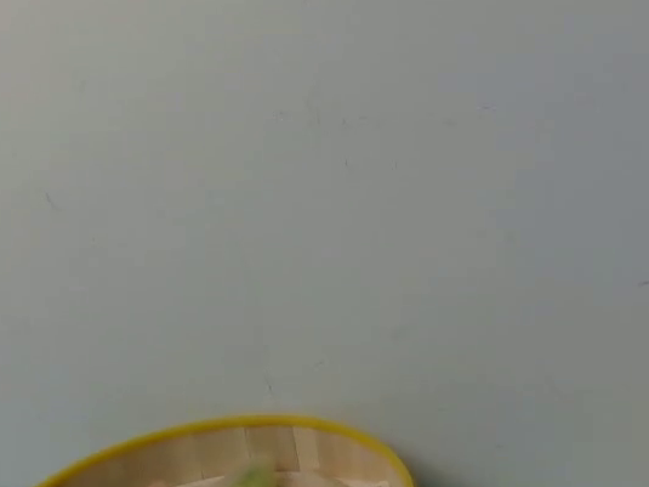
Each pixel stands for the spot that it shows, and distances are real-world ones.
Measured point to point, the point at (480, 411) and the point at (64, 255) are 0.299 m apart.
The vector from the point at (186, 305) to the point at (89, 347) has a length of 0.090 m.
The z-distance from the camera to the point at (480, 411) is 0.699 m.
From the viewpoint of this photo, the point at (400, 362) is 0.706 m away.
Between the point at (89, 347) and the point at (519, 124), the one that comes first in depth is the point at (519, 124).
